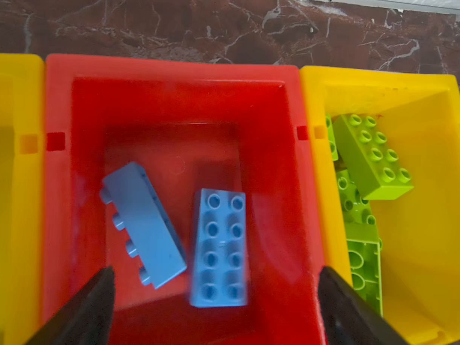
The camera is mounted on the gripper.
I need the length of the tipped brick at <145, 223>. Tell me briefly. 0.065 meters end to end.
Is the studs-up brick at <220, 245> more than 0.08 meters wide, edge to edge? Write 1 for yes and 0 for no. 0
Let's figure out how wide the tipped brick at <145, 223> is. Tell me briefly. Close to 0.023 meters.
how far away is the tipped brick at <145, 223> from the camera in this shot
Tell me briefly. Depth: 0.143 meters.
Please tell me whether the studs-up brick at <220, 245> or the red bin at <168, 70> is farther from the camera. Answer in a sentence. The studs-up brick is deeper.
